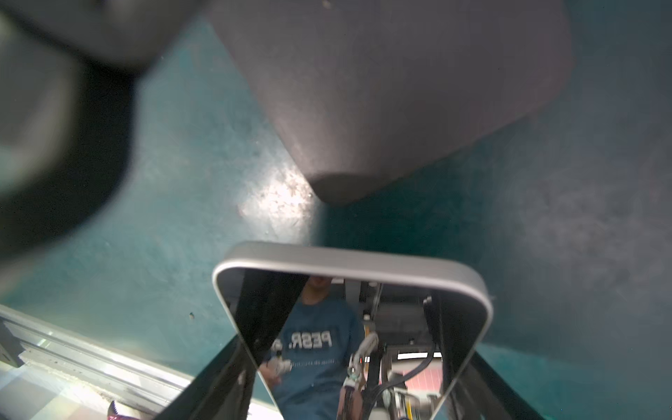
Question: Which has the lower depth value, the surface at <219, 211> or the surface at <624, 152>?
Answer: The surface at <624, 152>

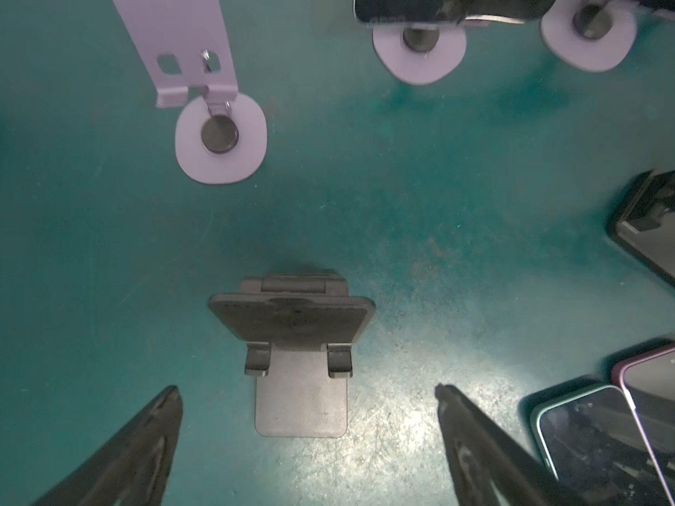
Question: Which has the lower depth value, the stand at <295, 324> or the surface at <336, 302>?
Answer: The surface at <336, 302>

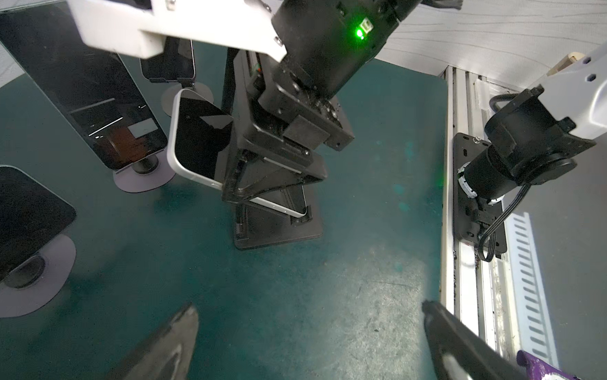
Question: Which has the lower depth value, the surface at <209, 204> or the surface at <415, 317>?
Answer: The surface at <415, 317>

